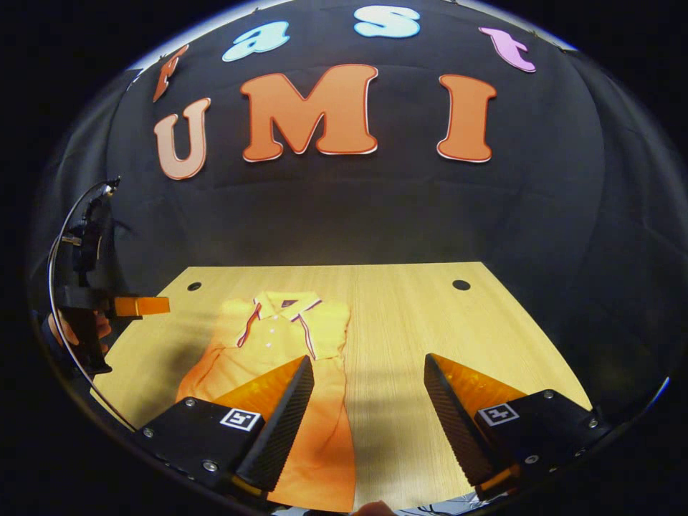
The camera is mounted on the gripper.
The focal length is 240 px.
- how far is it the spot at (322, 111) to the spot at (295, 210)
I need it in cm.
- Looks like 31.3 cm.
- From where this photo was taken, how far away is the spot at (377, 144) (cm)?
- Estimated at 49.4 cm.
- Can you tell how far the spot at (393, 188) is from the camera (cm)?
- 56.2 cm from the camera.
- What's the depth of the spot at (313, 404) in this frame (cm)?
- It's 28.2 cm away.
